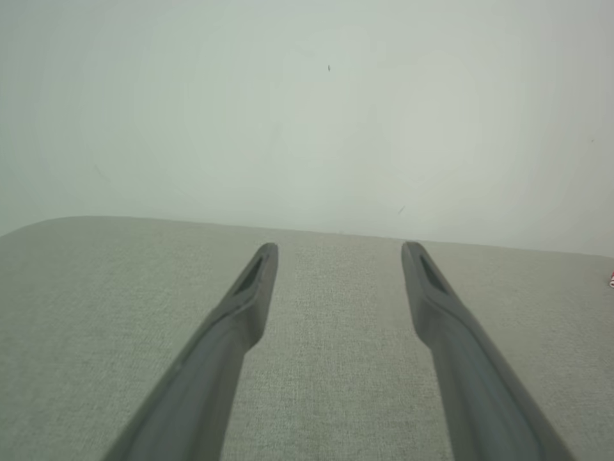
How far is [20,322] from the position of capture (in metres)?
0.27

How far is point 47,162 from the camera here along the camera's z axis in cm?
61.0

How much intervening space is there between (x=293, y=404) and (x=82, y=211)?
2.089 ft

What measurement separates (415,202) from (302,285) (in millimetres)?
401

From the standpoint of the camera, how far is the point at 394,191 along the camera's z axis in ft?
2.07

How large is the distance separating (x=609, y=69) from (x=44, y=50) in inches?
40.27

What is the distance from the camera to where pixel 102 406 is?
0.685 feet

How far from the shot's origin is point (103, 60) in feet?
1.78

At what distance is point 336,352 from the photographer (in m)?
0.26

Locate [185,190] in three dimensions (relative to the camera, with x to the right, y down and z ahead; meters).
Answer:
(-0.237, -0.079, 0.631)

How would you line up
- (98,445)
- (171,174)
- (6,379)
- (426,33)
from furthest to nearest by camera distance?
1. (171,174)
2. (426,33)
3. (6,379)
4. (98,445)

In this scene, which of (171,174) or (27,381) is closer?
(27,381)

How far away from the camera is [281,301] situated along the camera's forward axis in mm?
311

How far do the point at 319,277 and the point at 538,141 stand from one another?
56.7 centimetres

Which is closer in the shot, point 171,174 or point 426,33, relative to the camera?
point 426,33

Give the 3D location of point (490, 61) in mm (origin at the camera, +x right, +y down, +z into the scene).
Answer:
(335, -309, 531)

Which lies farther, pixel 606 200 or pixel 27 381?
pixel 606 200

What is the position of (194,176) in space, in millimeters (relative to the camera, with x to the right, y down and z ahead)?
(-216, -105, 620)

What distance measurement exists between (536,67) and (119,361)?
75.9cm

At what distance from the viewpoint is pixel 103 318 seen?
28.0 centimetres

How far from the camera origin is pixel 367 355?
0.26 metres

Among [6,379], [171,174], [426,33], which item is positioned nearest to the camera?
[6,379]

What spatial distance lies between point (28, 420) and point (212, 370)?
229 mm
